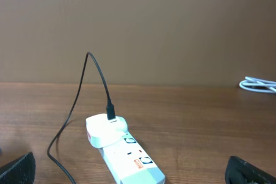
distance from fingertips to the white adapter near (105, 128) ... 25 centimeters
